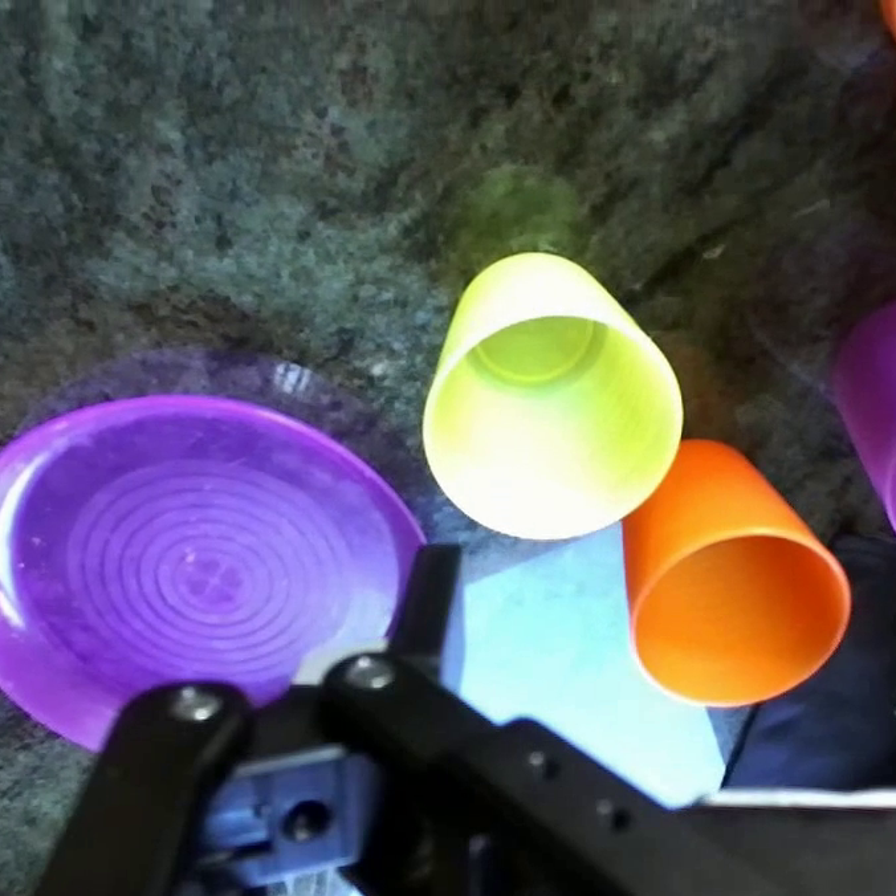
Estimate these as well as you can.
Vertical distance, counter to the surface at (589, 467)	5.6 cm
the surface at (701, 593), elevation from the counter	3.6 cm
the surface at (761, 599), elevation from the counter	5.0 cm
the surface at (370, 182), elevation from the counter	0.0 cm
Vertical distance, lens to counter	33.7 cm
